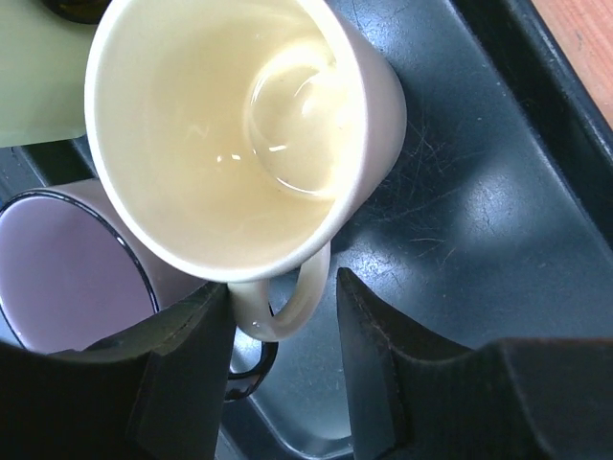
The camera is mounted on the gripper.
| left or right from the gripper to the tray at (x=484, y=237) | Right. |
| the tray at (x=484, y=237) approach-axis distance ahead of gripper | 2.2 centimetres. |
